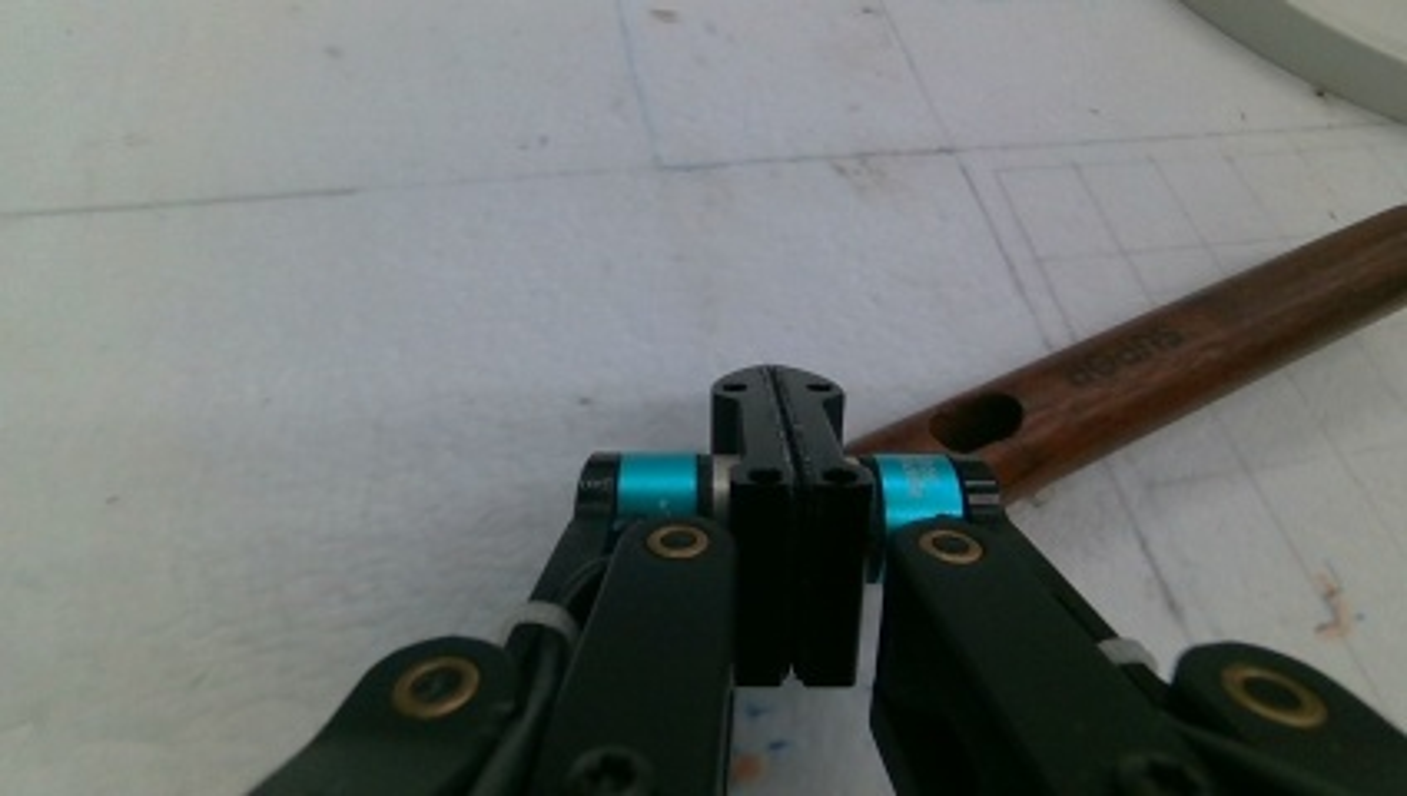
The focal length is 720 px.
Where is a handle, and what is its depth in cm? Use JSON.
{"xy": [1163, 349], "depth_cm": 11.4}
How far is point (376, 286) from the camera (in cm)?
12.2
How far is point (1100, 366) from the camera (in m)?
0.10
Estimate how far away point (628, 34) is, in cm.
16.0
